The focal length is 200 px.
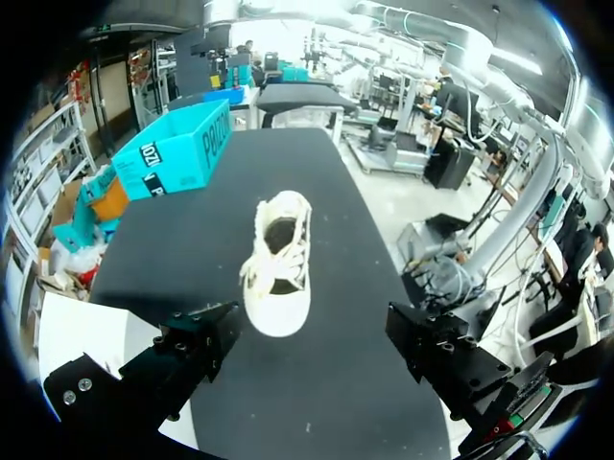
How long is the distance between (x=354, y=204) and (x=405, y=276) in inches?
31.28

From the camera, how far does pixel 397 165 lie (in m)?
1.920

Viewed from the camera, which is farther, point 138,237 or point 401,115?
point 401,115

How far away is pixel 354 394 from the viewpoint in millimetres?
216

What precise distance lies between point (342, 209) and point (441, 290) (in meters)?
0.883

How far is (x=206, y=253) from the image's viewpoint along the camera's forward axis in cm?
34.5

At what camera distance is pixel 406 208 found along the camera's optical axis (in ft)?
5.408

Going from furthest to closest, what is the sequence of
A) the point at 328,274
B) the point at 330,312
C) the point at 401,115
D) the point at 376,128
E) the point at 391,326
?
the point at 376,128 > the point at 401,115 > the point at 328,274 > the point at 330,312 > the point at 391,326

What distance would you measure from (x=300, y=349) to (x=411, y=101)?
234.5cm

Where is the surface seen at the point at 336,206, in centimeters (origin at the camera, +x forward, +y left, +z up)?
(46.1, -5.6, 6.7)

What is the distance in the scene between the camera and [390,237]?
1397 millimetres

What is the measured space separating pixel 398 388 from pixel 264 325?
0.224 m

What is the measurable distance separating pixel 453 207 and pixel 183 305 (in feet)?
7.683

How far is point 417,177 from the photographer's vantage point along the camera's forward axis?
2067mm

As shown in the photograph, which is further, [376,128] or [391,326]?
[376,128]

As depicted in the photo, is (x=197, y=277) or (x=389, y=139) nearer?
(x=197, y=277)

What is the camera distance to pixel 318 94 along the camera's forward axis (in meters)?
1.457

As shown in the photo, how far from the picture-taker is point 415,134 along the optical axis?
1797 millimetres

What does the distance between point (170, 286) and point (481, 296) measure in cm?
131.6

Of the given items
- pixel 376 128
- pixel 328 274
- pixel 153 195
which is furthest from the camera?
pixel 376 128

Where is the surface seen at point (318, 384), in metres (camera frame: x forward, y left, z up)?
(0.225, -0.008, -0.204)

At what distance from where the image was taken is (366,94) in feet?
10.335

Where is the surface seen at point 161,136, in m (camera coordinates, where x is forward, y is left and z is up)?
(0.556, 0.584, 0.387)
